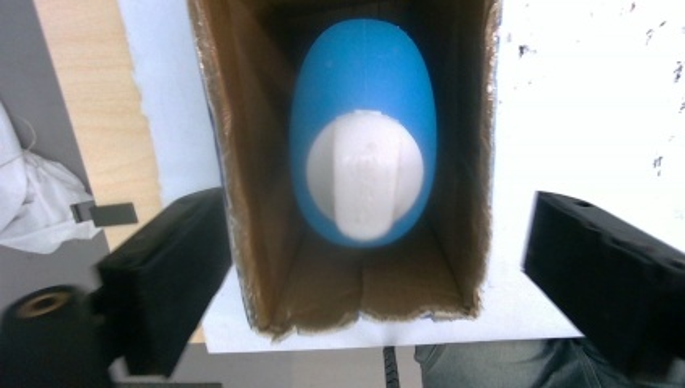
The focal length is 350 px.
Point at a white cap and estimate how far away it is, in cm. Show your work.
Location: (365, 178)
Edges: (323, 211), (406, 129)
Apparent span = √((406 - 323)² + (211 - 129)²) = 117 px
Physical span ≈ 3.1 cm
Depth = focal length · physical span / apparent span = 350 · 3.1 / 117 = 9.3 cm
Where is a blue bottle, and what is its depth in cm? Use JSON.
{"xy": [365, 89], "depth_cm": 10.2}
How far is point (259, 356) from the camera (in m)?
1.145
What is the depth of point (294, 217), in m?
0.214
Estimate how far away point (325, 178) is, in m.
0.095
